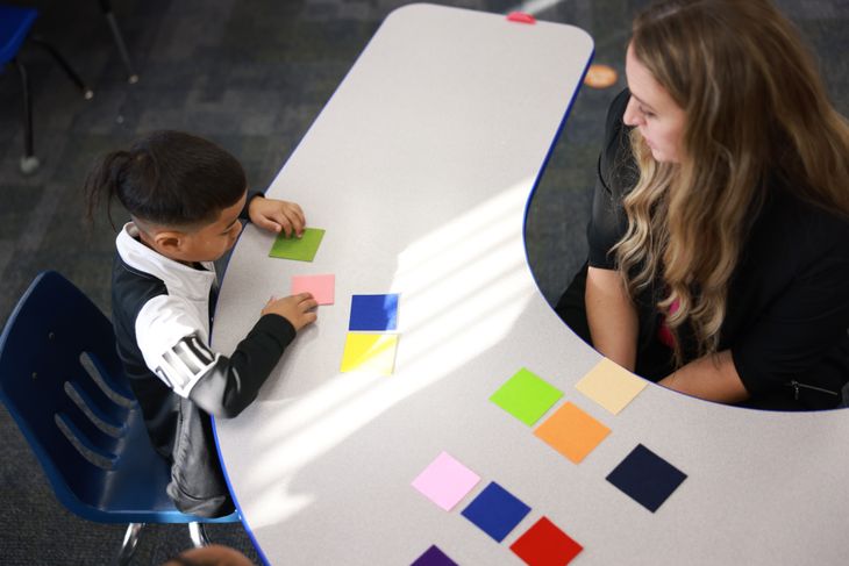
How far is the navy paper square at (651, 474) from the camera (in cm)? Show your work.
Edge pixels: (622, 460), (671, 495)
True size ≈ 9.2 cm
Size in pixels = √((671 - 622)² + (495 - 460)²) = 60 px
Focal length ≈ 760 px
Distance = focal length · true size / size in pixels = 760 · 9.2 / 60 = 116.5 cm
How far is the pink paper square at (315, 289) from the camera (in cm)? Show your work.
Edge pixels: (291, 290), (334, 290)
True size ≈ 8.1 cm
Size in pixels = 334 - 291 = 43 px
Distance = focal length · true size / size in pixels = 760 · 8.1 / 43 = 143.2 cm
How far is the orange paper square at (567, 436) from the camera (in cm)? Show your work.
Edge pixels: (549, 416), (595, 449)
True size ≈ 9.0 cm
Size in pixels = √((595 - 549)² + (449 - 416)²) = 57 px
Distance = focal length · true size / size in pixels = 760 · 9.0 / 57 = 120.0 cm
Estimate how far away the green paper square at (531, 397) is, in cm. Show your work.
Edge pixels: (505, 382), (548, 411)
True size ≈ 8.7 cm
Size in pixels = √((548 - 505)² + (411 - 382)²) = 52 px
Distance = focal length · true size / size in pixels = 760 · 8.7 / 52 = 127.2 cm
